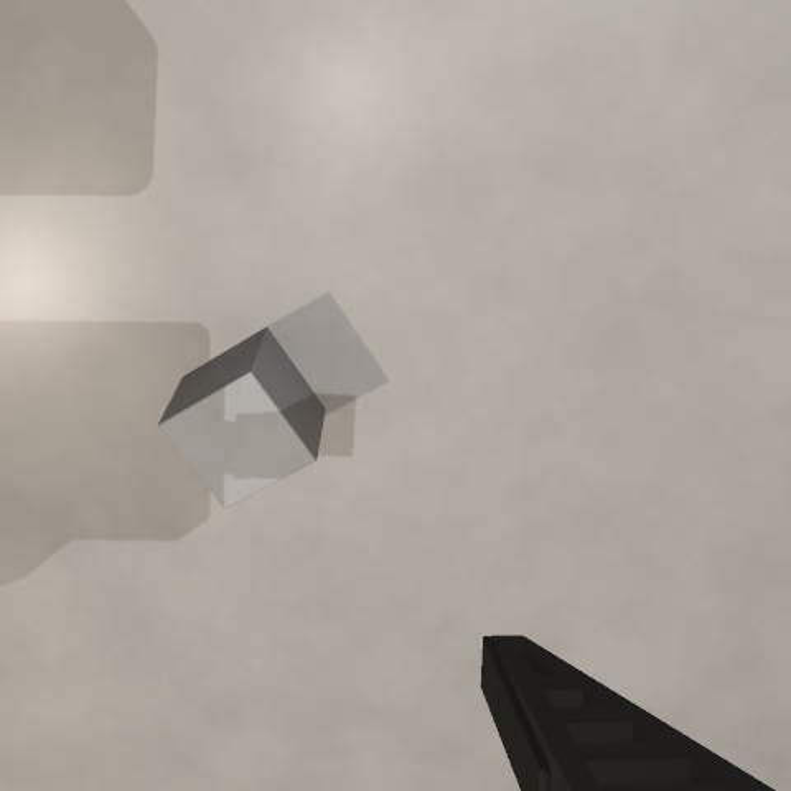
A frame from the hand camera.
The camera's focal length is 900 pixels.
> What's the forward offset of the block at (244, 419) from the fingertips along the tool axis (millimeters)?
About 197 millimeters.
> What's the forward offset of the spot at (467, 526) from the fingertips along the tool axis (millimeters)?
About 244 millimeters.
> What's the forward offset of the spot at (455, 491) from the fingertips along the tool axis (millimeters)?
About 241 millimeters.
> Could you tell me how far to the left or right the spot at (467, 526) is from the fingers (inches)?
Right 3.6 inches.
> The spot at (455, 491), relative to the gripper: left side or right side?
Right.
